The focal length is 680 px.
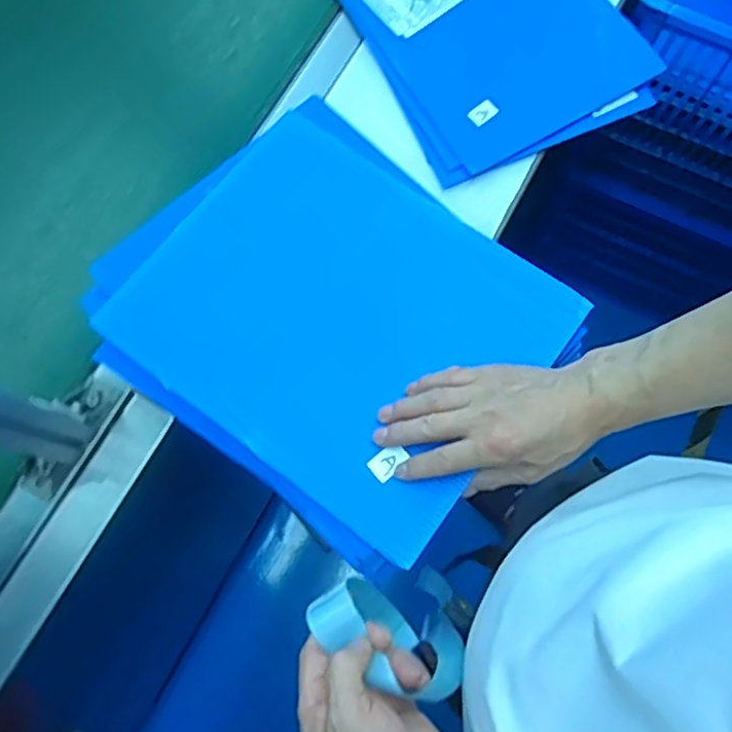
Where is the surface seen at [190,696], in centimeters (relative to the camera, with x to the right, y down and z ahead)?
(-34.2, 64.9, 138.5)

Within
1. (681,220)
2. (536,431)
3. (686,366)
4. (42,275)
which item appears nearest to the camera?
(686,366)

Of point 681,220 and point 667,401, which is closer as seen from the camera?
point 667,401

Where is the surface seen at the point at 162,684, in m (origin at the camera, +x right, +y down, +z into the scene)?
(-0.390, 0.613, 1.361)

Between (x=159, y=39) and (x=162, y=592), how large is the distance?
1.033 meters

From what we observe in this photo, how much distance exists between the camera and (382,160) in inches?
24.18

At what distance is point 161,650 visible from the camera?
53.97 inches

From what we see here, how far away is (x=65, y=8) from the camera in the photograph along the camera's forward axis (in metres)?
1.064

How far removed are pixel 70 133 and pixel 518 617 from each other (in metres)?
1.068

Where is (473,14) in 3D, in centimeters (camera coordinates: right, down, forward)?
(12.8, -41.7, 77.7)

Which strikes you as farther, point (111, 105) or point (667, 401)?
point (111, 105)

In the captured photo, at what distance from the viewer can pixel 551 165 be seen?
1.145 m

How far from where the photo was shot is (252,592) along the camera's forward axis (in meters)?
1.467

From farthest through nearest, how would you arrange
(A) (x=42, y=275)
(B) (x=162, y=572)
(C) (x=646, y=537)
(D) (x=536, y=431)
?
(B) (x=162, y=572)
(A) (x=42, y=275)
(D) (x=536, y=431)
(C) (x=646, y=537)

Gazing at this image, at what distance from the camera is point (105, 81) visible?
112.0cm

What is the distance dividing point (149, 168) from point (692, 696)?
114.7 cm

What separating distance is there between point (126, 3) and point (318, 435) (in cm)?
89.8

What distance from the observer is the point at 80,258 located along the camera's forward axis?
2.412 feet

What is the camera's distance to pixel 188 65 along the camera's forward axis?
1138 mm

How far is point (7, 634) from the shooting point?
632 mm

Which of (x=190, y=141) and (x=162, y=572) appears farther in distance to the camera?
(x=162, y=572)

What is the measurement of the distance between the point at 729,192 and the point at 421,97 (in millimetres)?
586

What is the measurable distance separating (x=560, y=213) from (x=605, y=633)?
1.066 m
